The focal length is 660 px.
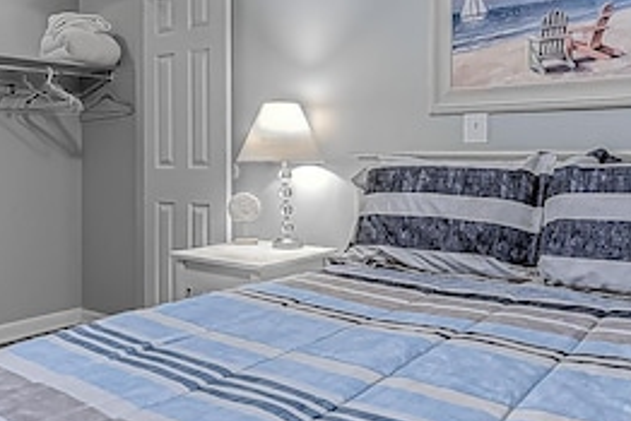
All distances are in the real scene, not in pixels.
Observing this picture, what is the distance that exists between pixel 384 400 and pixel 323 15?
2.32 meters

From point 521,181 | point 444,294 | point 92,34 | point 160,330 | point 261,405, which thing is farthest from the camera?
point 92,34

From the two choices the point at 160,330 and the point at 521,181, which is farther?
the point at 521,181

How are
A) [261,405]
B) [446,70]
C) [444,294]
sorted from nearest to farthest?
[261,405], [444,294], [446,70]

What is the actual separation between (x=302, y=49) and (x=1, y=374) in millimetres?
2326

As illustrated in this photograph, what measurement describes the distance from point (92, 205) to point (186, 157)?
1.03 meters

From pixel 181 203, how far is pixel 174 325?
213 cm

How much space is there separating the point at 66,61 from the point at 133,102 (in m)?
0.46

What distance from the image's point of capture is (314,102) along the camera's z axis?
3.13m

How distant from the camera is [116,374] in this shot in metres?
1.17

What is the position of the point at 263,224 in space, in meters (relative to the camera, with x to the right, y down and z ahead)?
(-0.28, 0.06, 3.33)

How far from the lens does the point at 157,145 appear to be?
365 centimetres

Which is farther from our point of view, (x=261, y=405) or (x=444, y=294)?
(x=444, y=294)

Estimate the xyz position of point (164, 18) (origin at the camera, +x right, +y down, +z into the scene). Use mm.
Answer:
(-853, -1080, 3557)

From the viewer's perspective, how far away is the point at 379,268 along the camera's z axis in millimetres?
2225

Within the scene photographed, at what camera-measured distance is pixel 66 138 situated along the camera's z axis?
4136mm

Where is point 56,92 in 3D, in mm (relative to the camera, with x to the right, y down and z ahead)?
(-1582, -719, 3835)

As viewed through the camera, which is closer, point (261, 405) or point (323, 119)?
point (261, 405)

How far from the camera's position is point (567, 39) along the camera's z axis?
2.43m

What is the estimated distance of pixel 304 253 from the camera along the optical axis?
2.94 m

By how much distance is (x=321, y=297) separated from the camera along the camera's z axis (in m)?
1.80

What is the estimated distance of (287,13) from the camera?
3.18 meters

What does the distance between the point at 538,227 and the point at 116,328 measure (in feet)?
4.48
